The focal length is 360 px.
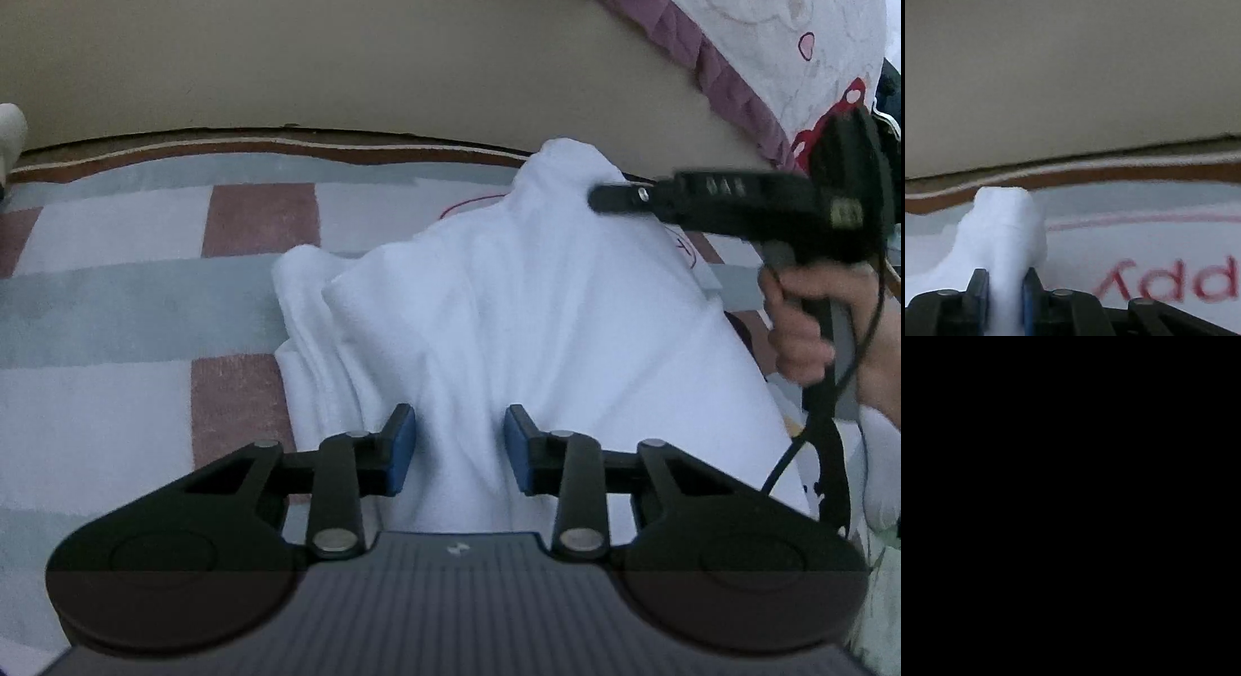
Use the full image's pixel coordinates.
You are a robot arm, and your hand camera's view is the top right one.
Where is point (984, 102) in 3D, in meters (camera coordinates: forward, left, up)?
(0.265, 0.065, 0.049)

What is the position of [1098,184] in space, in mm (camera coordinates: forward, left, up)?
(250, -17, -11)

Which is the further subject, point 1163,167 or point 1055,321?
point 1163,167

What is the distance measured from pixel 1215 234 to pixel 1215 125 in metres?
0.087

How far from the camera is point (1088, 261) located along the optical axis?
0.670ft

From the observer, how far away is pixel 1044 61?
0.234 meters

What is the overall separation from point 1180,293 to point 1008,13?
0.617ft

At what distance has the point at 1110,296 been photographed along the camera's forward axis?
183 mm

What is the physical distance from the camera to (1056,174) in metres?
0.273

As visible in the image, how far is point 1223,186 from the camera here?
21.2 cm

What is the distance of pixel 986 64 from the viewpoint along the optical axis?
24.1 centimetres

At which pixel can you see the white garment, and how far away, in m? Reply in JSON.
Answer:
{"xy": [1004, 245], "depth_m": 0.128}

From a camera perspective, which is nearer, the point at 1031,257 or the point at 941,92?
the point at 1031,257

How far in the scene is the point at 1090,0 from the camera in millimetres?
201

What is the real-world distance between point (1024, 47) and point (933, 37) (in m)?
0.065

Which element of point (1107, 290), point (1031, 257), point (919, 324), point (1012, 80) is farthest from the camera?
point (1012, 80)

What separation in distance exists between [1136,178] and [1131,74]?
6.8 centimetres

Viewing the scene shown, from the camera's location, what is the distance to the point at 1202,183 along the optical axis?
22.1cm
